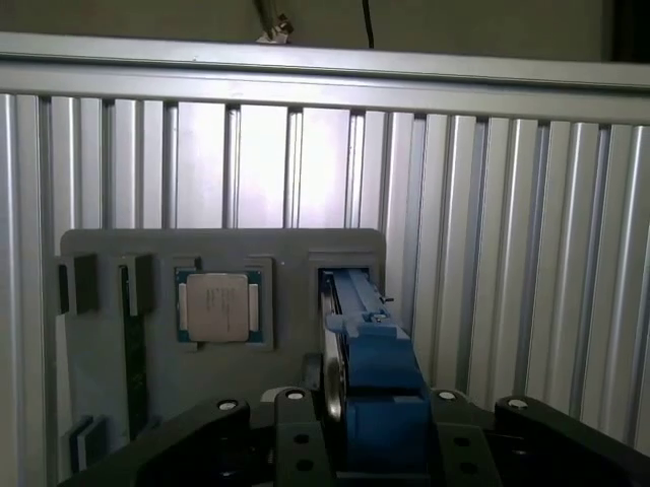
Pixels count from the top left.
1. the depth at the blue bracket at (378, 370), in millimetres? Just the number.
116
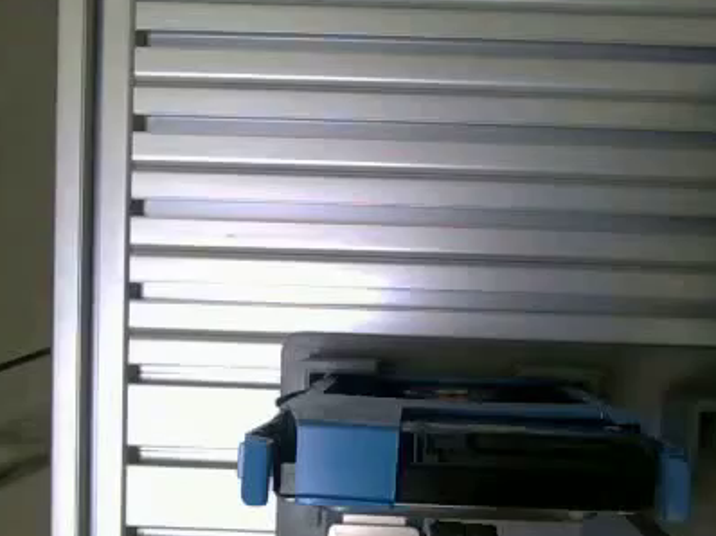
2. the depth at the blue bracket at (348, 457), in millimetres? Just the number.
176
